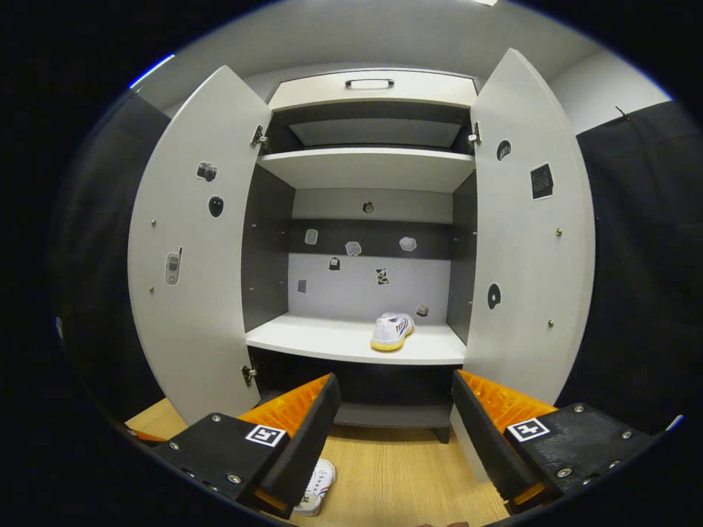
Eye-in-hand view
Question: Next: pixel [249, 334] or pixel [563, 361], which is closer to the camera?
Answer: Pixel [563, 361].

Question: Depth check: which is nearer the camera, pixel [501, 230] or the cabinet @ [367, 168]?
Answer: Pixel [501, 230].

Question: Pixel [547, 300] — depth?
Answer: 16.5 cm.

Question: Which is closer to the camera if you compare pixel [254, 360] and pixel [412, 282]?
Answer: Pixel [254, 360].

